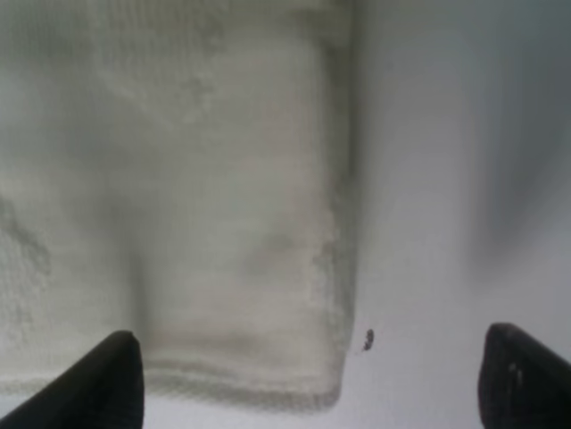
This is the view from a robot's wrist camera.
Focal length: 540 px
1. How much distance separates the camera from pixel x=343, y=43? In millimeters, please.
110 mm
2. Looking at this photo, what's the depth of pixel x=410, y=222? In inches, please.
5.0 in
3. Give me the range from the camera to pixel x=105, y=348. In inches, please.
4.3 in
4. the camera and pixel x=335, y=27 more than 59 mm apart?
Yes
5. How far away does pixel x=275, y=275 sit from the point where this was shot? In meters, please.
0.127 m
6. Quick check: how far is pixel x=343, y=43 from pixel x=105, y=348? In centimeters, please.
7.8 cm
